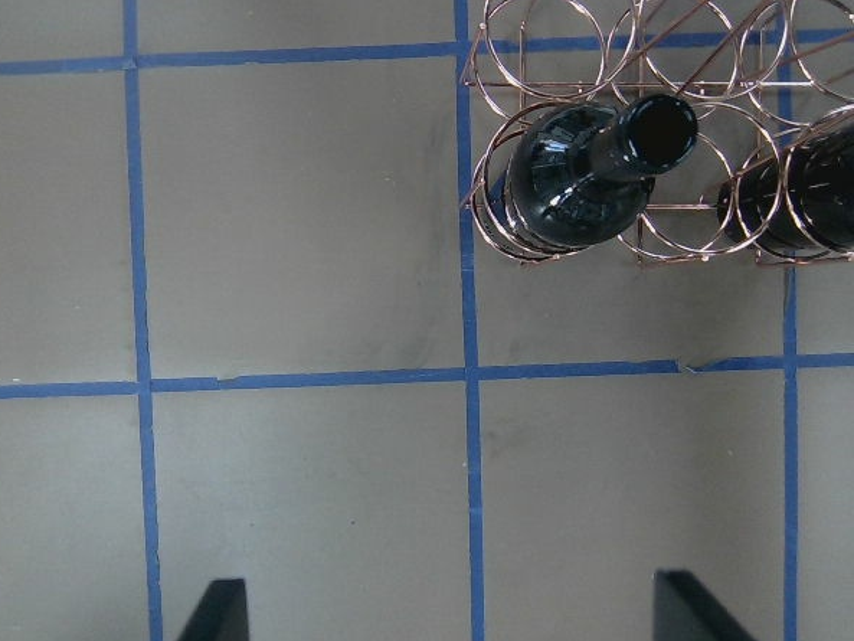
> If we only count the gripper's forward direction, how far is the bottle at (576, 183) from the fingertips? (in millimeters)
161 millimeters.
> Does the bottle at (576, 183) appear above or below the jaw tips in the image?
Above.
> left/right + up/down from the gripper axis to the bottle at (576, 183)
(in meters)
Right 0.071 meters, then up 0.118 meters.
